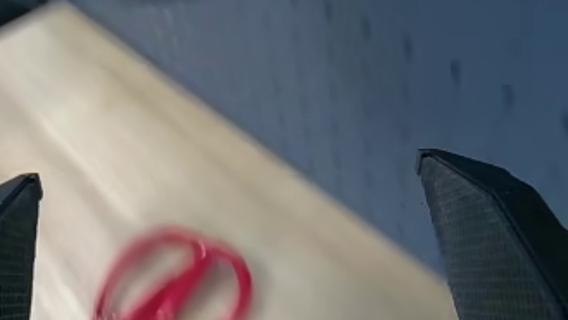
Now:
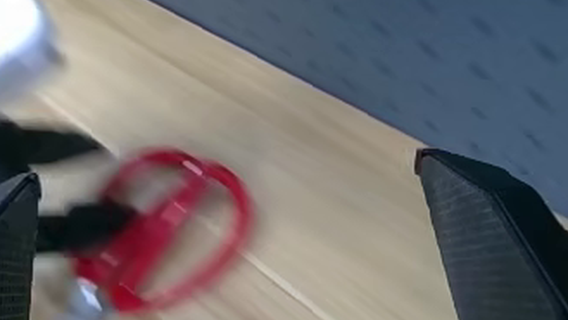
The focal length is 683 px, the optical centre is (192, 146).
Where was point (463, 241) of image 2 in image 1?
on the gripper
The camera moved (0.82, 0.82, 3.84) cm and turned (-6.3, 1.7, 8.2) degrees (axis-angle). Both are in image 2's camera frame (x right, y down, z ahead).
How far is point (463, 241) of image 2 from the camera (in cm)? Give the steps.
In image 1: it moves with the camera, so can't triangulate
Estimated depth ≈ 11.2 cm
